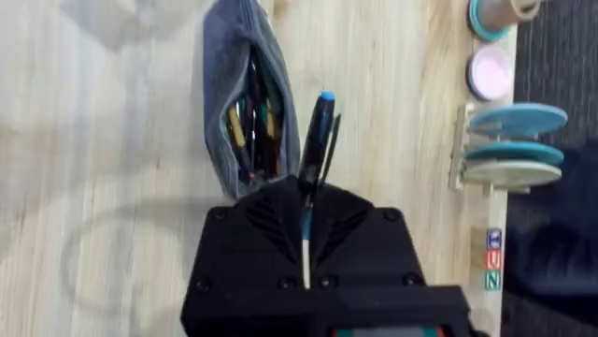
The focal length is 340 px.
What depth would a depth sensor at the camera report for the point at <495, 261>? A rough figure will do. roughly 51 cm
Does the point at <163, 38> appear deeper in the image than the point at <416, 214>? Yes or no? no
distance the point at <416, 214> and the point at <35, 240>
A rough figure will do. roughly 47 cm
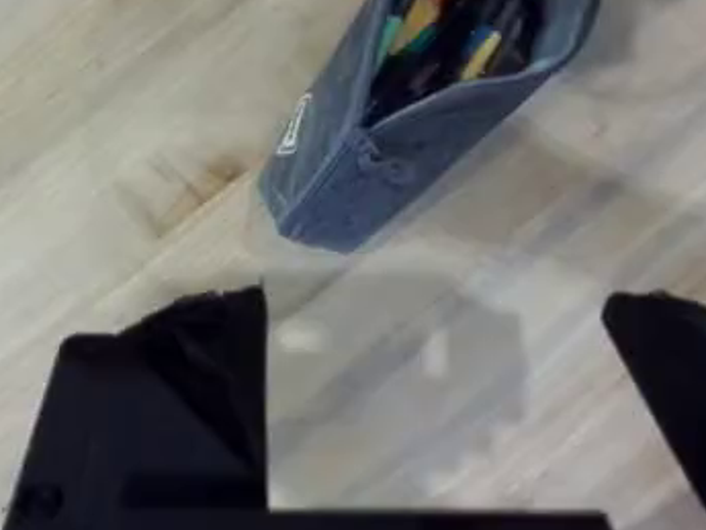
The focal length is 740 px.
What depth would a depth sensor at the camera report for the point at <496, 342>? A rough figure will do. roughly 48 cm
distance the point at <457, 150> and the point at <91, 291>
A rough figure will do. roughly 25 cm
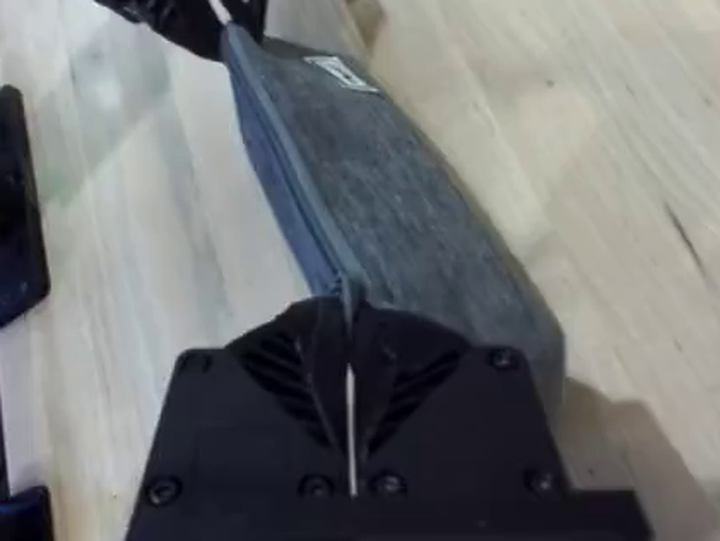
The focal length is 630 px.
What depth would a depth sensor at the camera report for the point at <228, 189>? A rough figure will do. roughly 39 cm
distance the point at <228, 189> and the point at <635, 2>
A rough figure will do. roughly 24 cm
